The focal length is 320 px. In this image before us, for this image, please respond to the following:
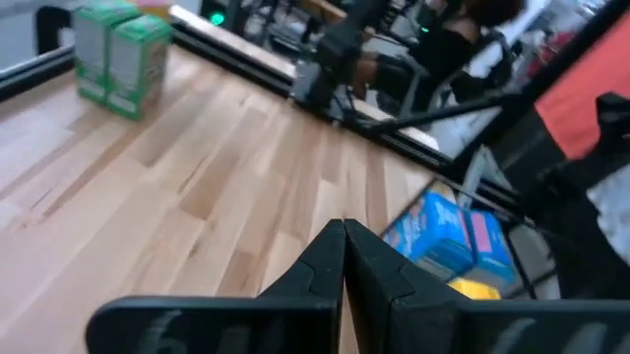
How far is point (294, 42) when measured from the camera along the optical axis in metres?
2.610

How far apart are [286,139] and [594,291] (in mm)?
2306

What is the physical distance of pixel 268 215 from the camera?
1.438ft

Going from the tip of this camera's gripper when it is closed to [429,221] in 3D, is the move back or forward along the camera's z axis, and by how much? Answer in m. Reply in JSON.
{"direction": "forward", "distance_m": 0.194}

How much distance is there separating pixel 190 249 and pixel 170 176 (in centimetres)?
11.0

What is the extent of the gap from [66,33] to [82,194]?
32.1 cm

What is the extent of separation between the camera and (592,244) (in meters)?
2.048

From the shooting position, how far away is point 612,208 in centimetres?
203.2

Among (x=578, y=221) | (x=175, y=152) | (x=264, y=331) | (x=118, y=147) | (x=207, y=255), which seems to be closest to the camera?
(x=264, y=331)

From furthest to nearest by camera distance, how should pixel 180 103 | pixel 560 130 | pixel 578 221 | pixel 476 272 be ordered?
pixel 560 130, pixel 578 221, pixel 180 103, pixel 476 272

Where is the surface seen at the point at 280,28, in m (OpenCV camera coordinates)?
(-0.309, -1.268, 2.653)

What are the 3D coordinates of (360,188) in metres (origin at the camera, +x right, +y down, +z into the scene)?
(0.079, 0.016, 0.580)

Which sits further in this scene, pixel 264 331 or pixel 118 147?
pixel 118 147

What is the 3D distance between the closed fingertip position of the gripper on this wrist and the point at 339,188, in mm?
443

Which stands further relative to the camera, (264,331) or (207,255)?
(207,255)

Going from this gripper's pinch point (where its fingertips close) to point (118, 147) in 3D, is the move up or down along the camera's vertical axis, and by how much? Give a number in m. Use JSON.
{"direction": "up", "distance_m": 0.061}

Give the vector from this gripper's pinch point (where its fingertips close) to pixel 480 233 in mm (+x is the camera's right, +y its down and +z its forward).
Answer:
(150, 34, 201)

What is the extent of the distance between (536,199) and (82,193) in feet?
2.986

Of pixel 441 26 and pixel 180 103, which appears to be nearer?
pixel 180 103

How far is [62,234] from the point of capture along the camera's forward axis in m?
0.306

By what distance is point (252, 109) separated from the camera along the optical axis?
0.603 meters

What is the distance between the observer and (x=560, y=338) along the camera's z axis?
1.40 inches

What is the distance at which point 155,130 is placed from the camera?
0.455 meters

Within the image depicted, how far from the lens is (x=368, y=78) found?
6.703 feet

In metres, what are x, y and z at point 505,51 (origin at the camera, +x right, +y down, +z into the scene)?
(1.189, -0.808, 1.991)

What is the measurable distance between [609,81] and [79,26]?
3522 mm

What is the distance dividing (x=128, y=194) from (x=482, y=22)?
1.725 meters
